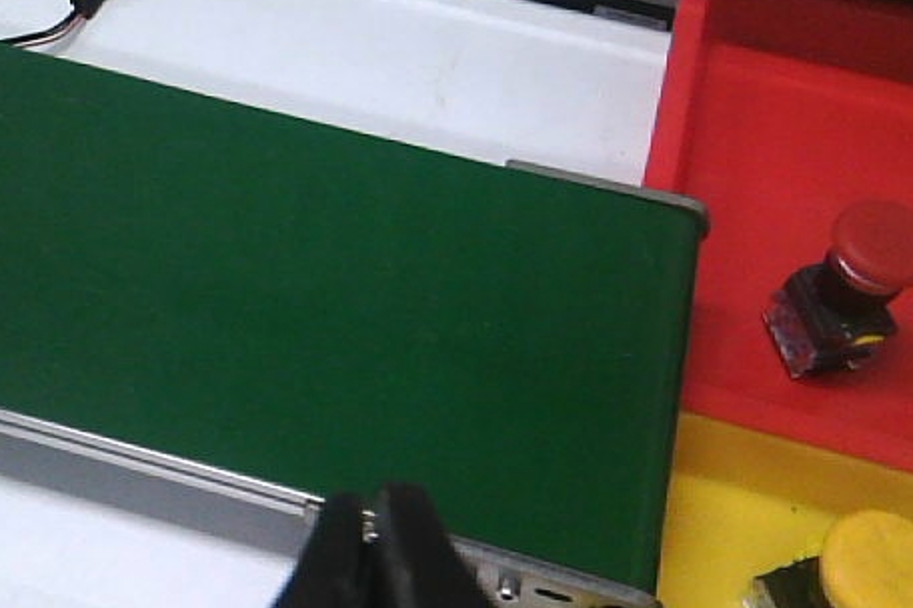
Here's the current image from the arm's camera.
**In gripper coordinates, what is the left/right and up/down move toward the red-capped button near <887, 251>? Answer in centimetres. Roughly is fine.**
18 centimetres to the right; 4 centimetres down

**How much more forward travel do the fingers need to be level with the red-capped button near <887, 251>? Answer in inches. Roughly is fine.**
Approx. 10 inches

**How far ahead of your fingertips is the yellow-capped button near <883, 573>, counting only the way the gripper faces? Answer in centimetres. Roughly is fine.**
Approx. 15 centimetres

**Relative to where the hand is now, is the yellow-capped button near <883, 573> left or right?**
Right

